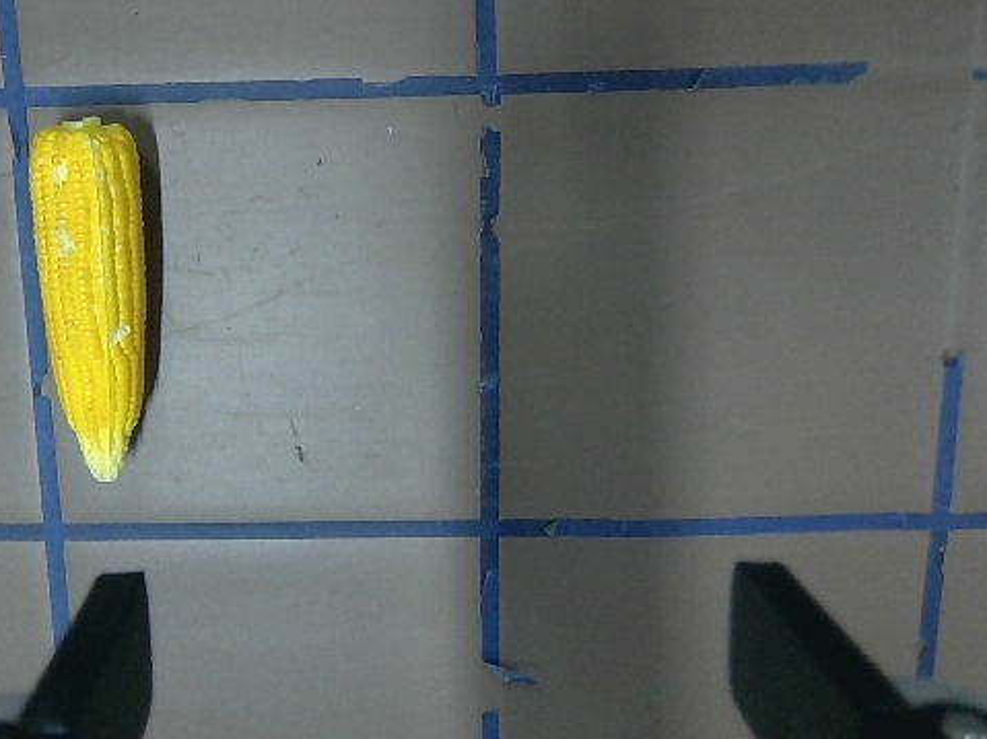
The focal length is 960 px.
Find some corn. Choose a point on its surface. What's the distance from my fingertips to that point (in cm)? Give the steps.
Where the fingertips would meet: pixel (432, 591), depth ≈ 16.0 cm
Corn: pixel (85, 173), depth ≈ 44.4 cm
Ahead = object depth - fingertip depth = 44.4 - 16.0 = 28.4 cm
Right of the fingertips ≈ -13.9 cm
Down from the fingertips ≈ -9.2 cm
Straight-line distance = √(ahead² + right² + down²) = √(28.4² + (-13.9)² + (-9.2)²) = 32.9 cm
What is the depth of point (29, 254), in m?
0.50
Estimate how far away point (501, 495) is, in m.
0.52
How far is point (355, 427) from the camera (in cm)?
51.2
